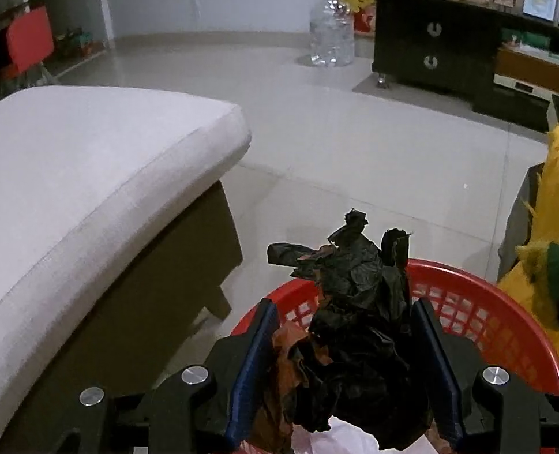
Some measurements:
* **point [505, 361] range from camera:** 199 mm
* **point [372, 115] range from camera:** 1251 mm
* **point [514, 84] range from camera:** 1093 mm
* **point [417, 105] range from camera:** 1285 mm
* **point [53, 287] range from camera:** 270 mm
